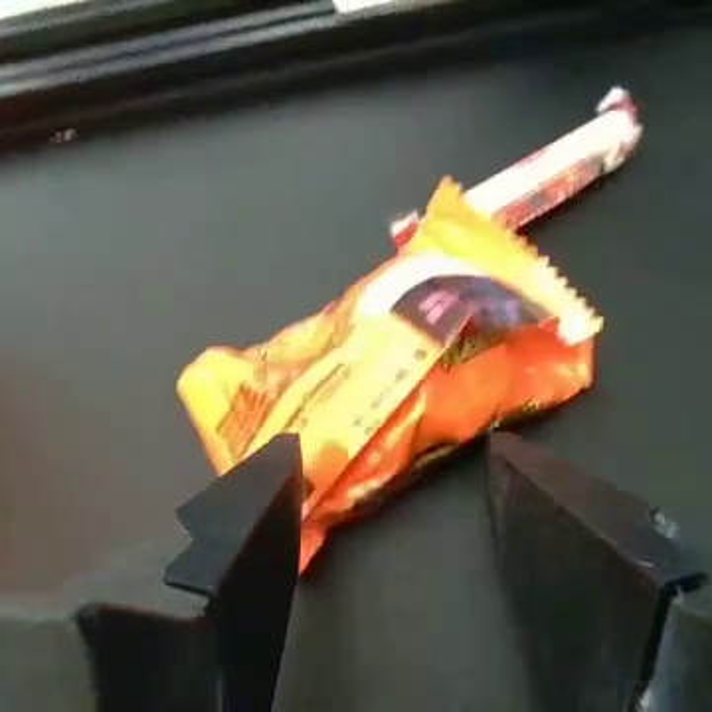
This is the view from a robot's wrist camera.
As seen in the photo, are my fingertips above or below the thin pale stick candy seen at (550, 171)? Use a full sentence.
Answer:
The fingertips appear below the thin pale stick candy seen at (550, 171) in the photo.
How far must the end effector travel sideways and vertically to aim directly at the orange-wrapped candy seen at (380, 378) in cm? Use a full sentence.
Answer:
The planar move that aligns the end effector with the orange-wrapped candy seen at (380, 378) is 0.2 centimetres to the left and 1.3 centimetres up.
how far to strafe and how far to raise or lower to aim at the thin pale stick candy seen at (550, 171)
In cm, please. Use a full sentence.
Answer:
The planar move that aligns the end effector with the thin pale stick candy seen at (550, 171) is 4.3 centimetres to the right and 4.6 centimetres up.
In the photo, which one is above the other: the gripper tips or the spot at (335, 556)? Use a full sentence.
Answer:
The gripper tips appear above the spot at (335, 556) in the photo.
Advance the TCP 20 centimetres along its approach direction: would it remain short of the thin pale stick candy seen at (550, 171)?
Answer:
No.
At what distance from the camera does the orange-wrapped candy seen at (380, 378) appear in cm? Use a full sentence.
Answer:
The orange-wrapped candy seen at (380, 378) sits 11.6 centimetres from the camera.
